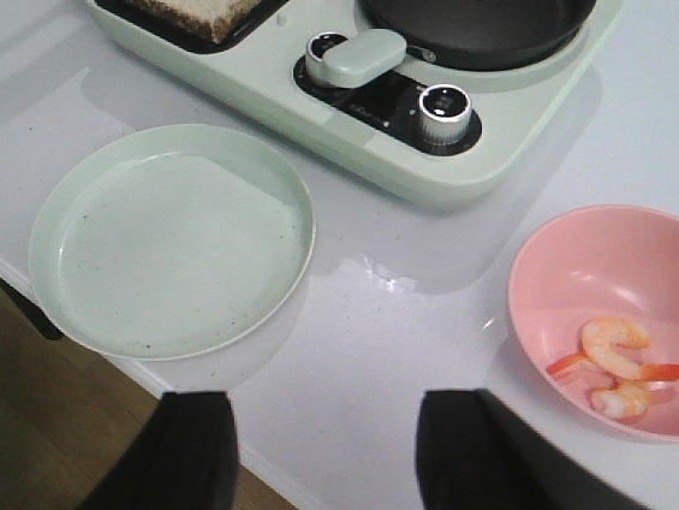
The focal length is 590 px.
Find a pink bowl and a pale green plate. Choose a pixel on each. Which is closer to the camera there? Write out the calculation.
Pink bowl: pixel (608, 259), depth: about 35.6 cm
Pale green plate: pixel (173, 241), depth: about 40.4 cm
Depths: 35.6 < 40.4
Closer: pink bowl
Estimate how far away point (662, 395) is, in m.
0.325
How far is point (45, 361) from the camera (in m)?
1.233
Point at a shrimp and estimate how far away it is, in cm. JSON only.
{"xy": [630, 399], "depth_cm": 32.3}
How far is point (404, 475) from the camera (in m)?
0.327
